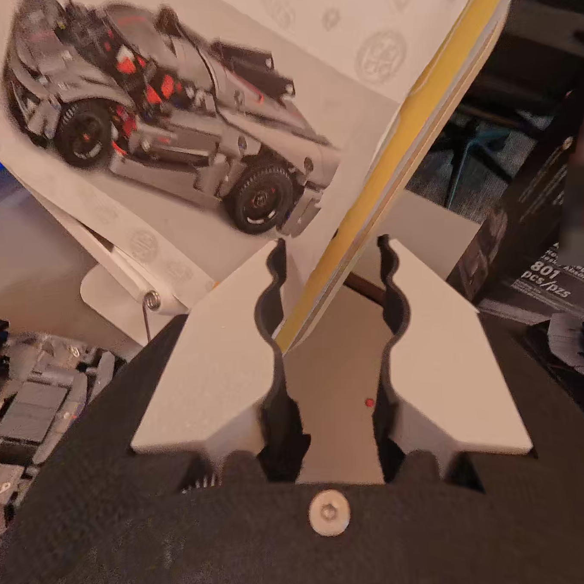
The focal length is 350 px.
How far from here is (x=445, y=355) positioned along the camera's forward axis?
0.253ft

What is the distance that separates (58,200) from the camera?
21.8 centimetres

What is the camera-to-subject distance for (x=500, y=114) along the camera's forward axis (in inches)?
37.78

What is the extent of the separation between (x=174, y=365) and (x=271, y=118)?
11.7cm

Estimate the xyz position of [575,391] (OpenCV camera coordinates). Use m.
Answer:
(0.261, 0.091, 0.292)

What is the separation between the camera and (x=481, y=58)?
11.9 centimetres

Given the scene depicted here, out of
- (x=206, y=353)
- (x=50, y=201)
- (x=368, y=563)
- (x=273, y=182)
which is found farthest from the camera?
(x=50, y=201)

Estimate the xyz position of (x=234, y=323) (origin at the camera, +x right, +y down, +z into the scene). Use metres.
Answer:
(-0.014, 0.008, 0.091)

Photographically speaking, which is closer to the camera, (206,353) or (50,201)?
(206,353)

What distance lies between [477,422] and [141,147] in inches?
7.77

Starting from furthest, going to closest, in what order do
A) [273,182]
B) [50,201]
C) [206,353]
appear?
[50,201], [273,182], [206,353]

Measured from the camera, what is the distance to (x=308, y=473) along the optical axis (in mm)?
314

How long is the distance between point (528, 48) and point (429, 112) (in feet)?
3.43

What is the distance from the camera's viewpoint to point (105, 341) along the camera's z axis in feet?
1.26

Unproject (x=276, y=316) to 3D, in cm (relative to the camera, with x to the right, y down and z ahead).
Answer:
(-0.4, 0.7, 10.9)

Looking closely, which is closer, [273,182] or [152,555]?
[152,555]

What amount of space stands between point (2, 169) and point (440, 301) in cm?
61.1

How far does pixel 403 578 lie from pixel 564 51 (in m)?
1.17

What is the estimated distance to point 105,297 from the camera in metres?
0.40

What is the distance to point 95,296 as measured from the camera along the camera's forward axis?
0.40m

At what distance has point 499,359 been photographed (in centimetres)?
7.5

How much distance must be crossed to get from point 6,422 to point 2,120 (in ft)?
0.72

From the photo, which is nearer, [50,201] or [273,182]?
[273,182]
